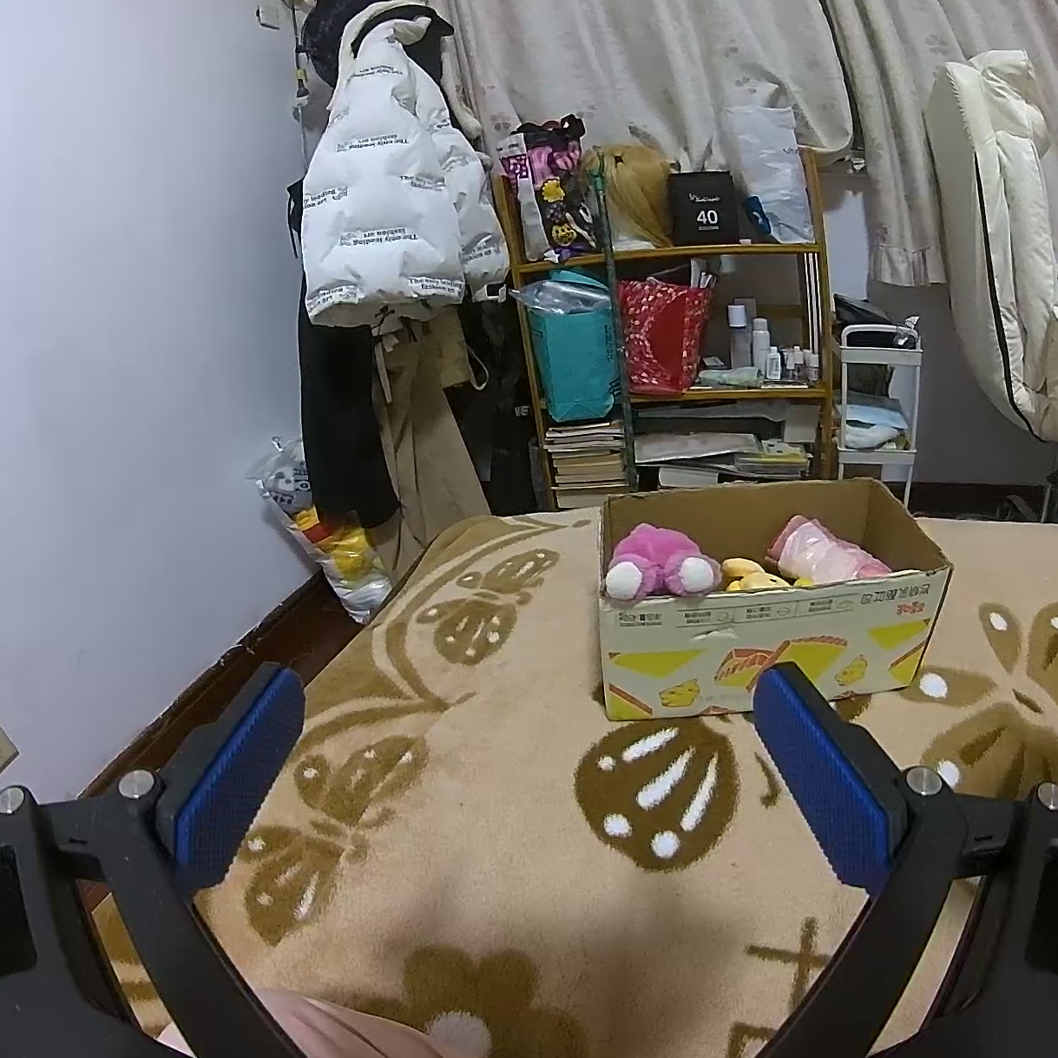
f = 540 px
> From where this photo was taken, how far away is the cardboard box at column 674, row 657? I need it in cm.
About 32.1 centimeters.
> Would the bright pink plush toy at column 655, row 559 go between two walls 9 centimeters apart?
Yep.
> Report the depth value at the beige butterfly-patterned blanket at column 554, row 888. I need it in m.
The depth is 0.250 meters.
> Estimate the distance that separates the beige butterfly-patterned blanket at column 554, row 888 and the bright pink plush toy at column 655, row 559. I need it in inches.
8.0 inches or so.
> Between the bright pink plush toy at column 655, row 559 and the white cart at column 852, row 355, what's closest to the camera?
The closer one is the bright pink plush toy.
